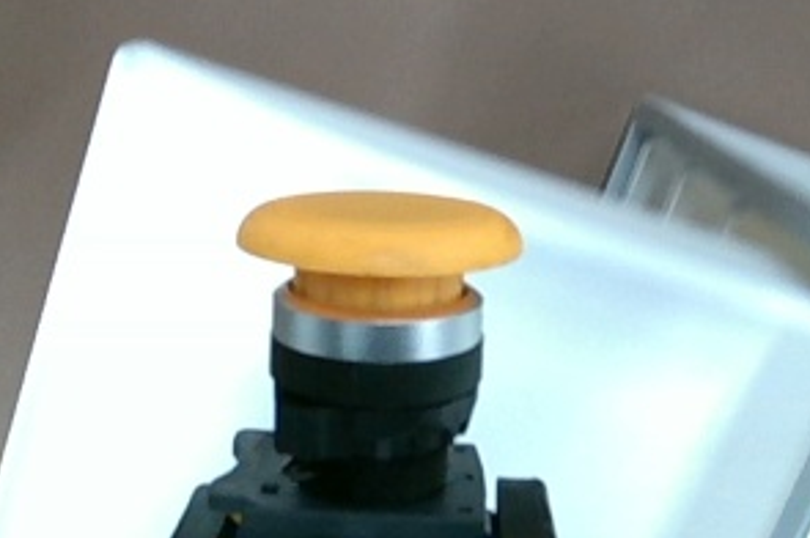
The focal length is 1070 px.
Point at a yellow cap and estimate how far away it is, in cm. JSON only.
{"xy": [372, 253], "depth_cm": 13.8}
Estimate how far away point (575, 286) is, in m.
0.215
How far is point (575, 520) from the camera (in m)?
0.229
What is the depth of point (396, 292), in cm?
14.1
